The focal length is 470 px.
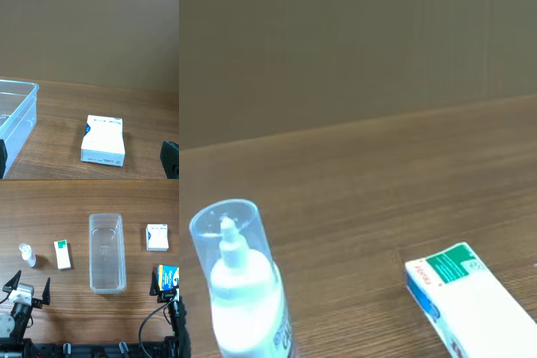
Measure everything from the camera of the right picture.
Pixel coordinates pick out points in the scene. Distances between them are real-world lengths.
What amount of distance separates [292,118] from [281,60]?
0.077 m

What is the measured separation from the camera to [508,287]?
341mm

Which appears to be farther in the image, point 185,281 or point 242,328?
point 185,281

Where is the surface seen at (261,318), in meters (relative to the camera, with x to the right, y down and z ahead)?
(-0.041, 0.060, 0.209)

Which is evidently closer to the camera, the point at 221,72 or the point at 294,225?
the point at 294,225

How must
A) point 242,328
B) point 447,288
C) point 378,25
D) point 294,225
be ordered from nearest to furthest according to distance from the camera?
1. point 242,328
2. point 447,288
3. point 294,225
4. point 378,25

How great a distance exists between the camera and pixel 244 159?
0.583m

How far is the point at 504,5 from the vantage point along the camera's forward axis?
23.07 inches

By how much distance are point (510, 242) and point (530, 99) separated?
0.316 m

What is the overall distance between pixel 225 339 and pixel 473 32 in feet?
1.689

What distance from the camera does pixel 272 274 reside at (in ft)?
0.716

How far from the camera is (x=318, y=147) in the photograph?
0.587 m

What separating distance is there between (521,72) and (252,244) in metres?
0.539

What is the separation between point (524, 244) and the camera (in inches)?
14.88

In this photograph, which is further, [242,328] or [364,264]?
[364,264]

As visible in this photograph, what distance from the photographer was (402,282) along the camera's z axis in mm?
363

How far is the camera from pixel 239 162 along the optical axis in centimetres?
58.1

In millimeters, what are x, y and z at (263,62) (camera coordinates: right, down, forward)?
(-113, -143, 580)

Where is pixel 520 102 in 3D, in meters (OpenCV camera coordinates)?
(0.228, -0.107, 0.626)

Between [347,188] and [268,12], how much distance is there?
0.764 feet

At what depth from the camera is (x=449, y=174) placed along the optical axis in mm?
491

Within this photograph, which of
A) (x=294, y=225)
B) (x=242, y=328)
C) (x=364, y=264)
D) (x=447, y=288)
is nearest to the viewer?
(x=242, y=328)

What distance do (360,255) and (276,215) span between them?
0.111m
